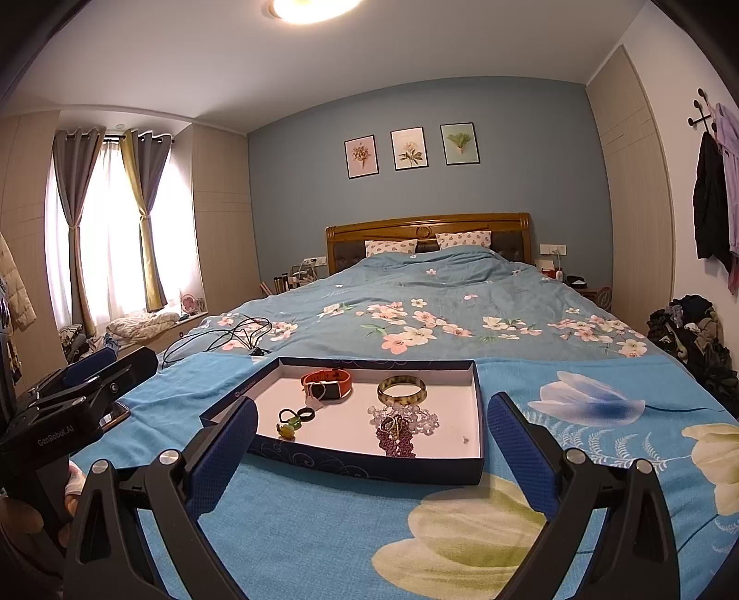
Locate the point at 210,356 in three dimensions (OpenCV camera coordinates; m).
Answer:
(-0.348, 0.079, 0.543)

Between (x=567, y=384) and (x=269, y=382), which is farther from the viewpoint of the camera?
(x=269, y=382)

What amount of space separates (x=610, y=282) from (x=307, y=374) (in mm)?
2736

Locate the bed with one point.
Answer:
(462, 285)

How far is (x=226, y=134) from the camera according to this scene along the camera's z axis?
2.254 m

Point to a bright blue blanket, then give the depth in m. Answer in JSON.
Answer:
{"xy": [324, 531], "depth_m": 0.167}

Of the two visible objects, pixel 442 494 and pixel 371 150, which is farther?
pixel 371 150

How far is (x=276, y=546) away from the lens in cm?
15.0

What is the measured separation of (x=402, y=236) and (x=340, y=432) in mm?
2203

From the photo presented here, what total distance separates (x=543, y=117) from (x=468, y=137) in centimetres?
76.6

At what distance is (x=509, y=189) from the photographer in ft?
6.516

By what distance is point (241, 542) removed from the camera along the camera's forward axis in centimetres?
14.9

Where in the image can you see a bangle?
(401, 390)

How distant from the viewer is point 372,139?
2.210 meters

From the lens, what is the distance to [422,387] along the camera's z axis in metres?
0.346

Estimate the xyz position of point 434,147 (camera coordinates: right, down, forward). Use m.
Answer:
(0.548, -1.478, 2.075)

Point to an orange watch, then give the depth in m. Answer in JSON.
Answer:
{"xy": [327, 383], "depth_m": 0.348}

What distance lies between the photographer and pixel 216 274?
240.6cm

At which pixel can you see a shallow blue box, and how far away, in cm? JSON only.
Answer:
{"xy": [365, 466], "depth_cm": 21.4}

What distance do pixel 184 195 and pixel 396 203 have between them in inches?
78.39

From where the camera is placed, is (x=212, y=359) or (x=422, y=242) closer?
(x=212, y=359)

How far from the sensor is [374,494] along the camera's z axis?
0.202 m
